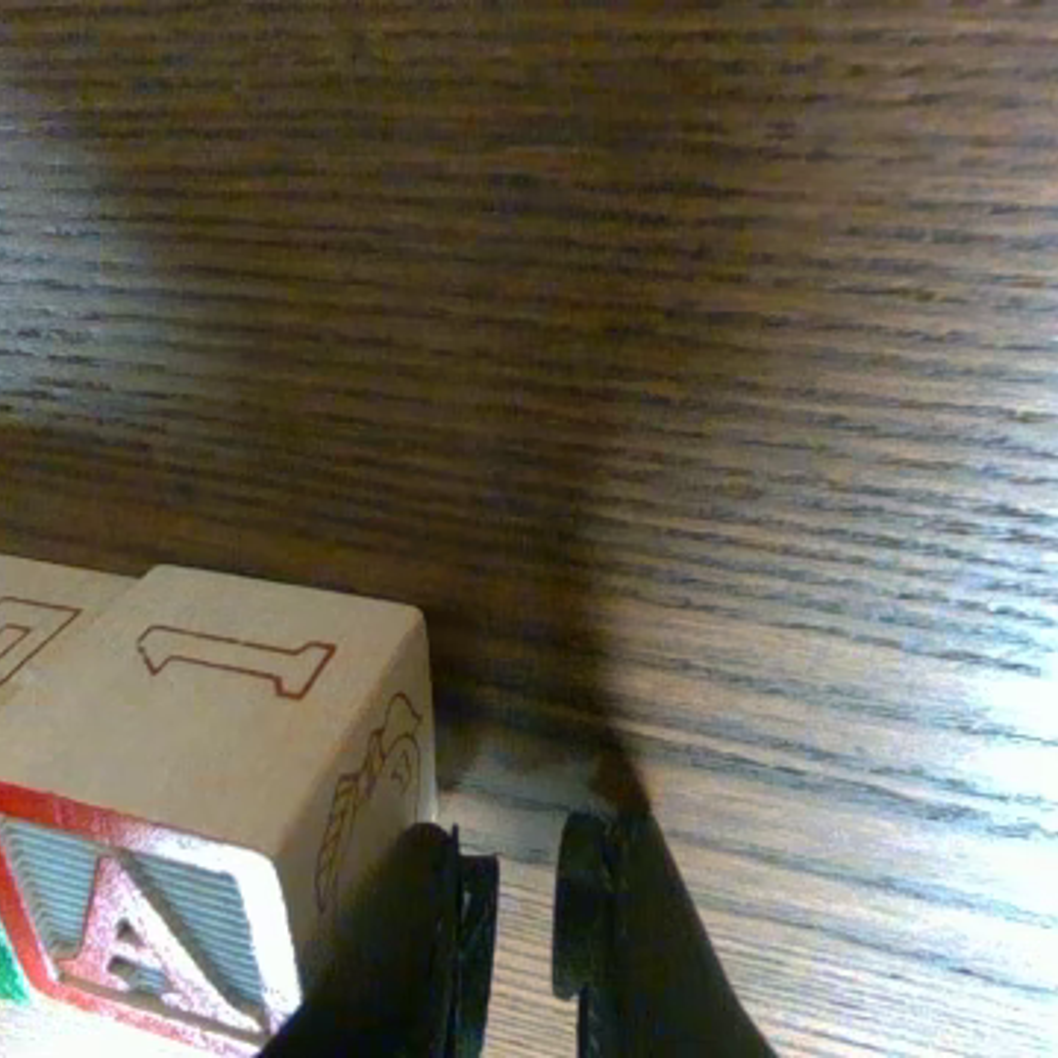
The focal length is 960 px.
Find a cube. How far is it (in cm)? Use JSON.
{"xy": [192, 783], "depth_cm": 7.2}
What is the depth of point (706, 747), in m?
0.088
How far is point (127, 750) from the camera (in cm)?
7.5
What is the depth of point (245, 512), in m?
0.091
